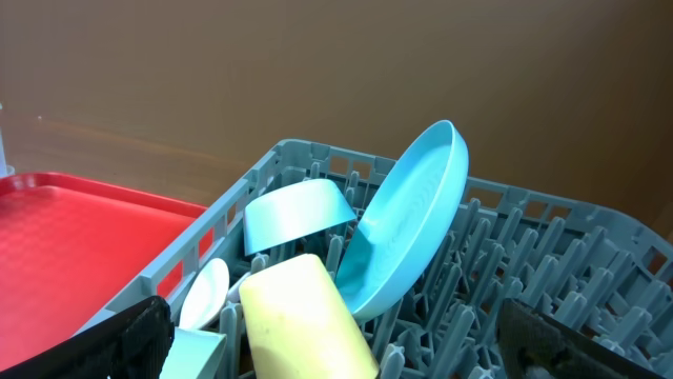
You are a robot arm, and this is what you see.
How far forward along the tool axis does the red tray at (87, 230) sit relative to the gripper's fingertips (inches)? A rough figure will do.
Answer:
Approximately 10 in.
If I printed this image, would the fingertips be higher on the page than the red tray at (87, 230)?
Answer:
No.
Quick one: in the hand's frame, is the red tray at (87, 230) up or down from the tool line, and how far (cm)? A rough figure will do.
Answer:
The up/down move of the end effector in its own frame that lines it up with the red tray at (87, 230) is 13 cm down.
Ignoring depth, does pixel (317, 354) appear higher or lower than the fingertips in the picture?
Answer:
In the picture, pixel (317, 354) appears lower than the fingertips.
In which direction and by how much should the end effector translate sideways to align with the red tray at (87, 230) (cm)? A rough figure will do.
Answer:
28 cm to the left to line up with the red tray at (87, 230).
